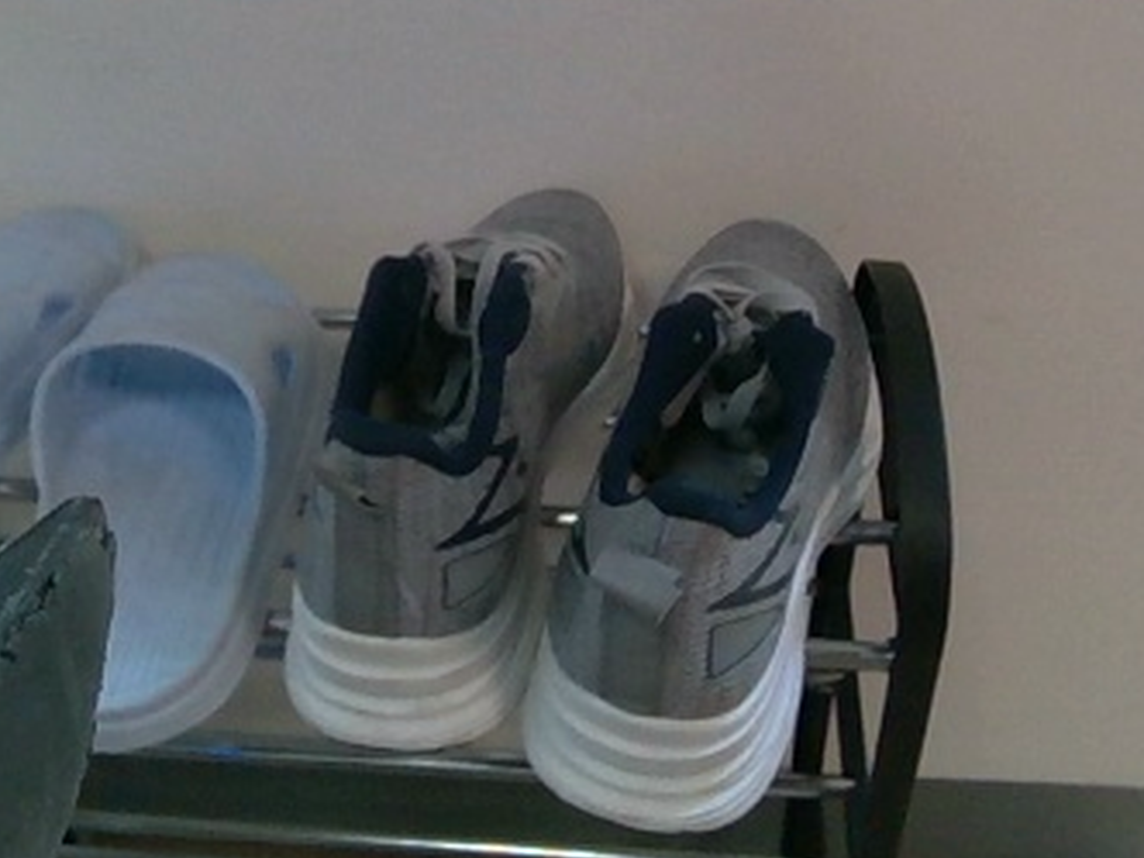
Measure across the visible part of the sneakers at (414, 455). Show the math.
Real span ≈ 7.4 cm
Edge pixels: (324, 431), (540, 489)
Span in pixels = √((540 − 324)² + (489 − 431)²) = 224 px
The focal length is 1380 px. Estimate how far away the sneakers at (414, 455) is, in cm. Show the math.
Distance = focal length × real span / span in pixels = 1380 × 7.4 / 224 = 45.6 cm
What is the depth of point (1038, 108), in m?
0.586
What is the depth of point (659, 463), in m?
0.431
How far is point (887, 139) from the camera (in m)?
0.597
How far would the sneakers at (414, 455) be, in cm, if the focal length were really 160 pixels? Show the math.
Distance = focal length × real span / span in pixels = 160 × 7.4 / 224 = 5.3 cm
